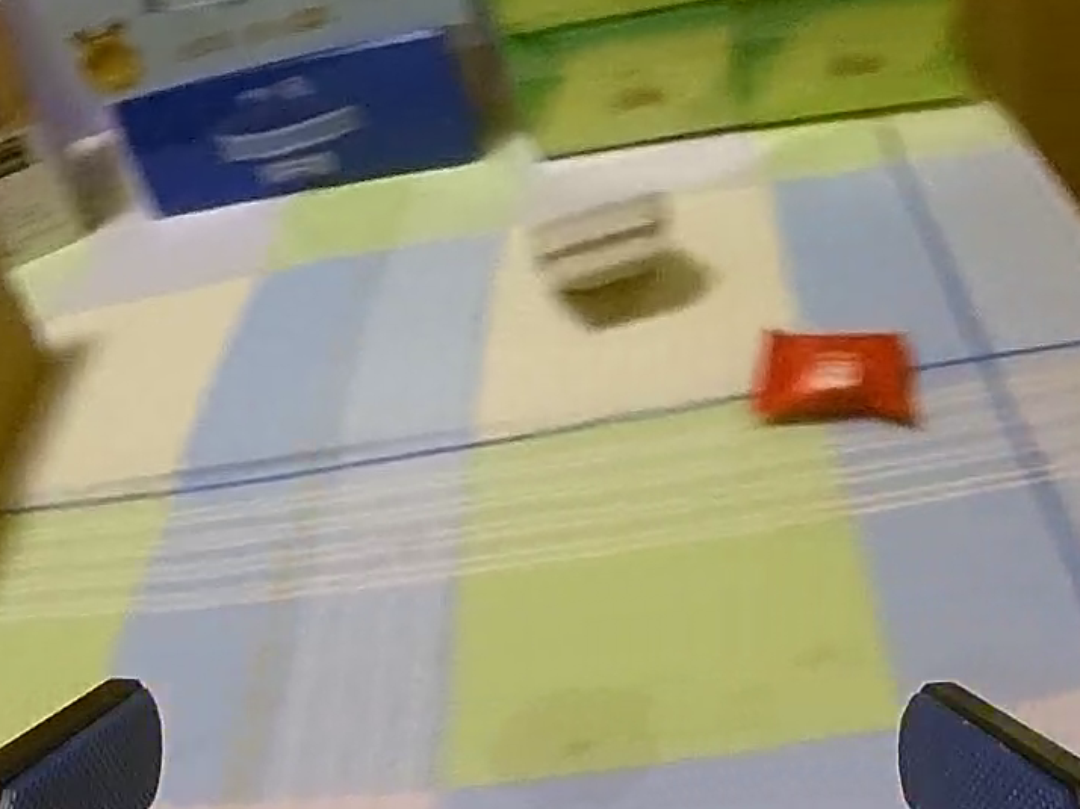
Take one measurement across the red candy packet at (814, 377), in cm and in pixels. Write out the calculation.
True span ~ 6.5 cm
Opposite edges: (757, 377), (912, 378)
Span in the image = sqrt((912 - 757)**2 + (378 - 377)**2) = 155 px
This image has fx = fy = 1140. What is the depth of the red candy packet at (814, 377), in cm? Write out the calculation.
Distance = focal length * true span / span in the image = 1140 * 6.5 / 155 = 47.8 cm
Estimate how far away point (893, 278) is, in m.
0.51
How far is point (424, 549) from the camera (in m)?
0.45
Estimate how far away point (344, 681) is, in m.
0.40
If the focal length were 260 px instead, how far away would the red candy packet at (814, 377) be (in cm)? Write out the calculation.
Distance = focal length * true span / span in the image = 260 * 6.5 / 155 = 10.9 cm
